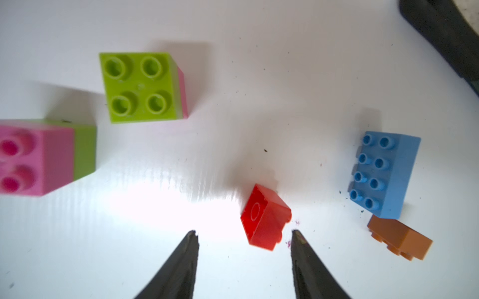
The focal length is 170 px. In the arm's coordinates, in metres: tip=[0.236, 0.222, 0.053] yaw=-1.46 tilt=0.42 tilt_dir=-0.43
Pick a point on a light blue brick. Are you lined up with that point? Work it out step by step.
Light blue brick: pixel (386, 176)
Spot straight below the gripper: (230, 204)
Gap right in the image ≈ 0.123 m
Gap up in the image ≈ 0.024 m
Image right, in the arm's axes = (cos(yaw), sin(yaw)) = (cos(-1.46), sin(-1.46)) = (0.111, -0.994)
Image up, in the arm's axes = (-sin(yaw), cos(yaw)) = (0.994, 0.111)
Move = gap right * image right + gap up * image up = 0.123 * (0.111, -0.994) + 0.024 * (0.994, 0.111) = (0.038, -0.120) m
Target = tip + move = (0.236, 0.222) + (0.038, -0.120) = (0.274, 0.102) m
Distance to move = sqrt(0.038^2 + (-0.120)^2) = 0.126 m
Lined up (within 0.02 m)? 0.126 >= 0.02, so no
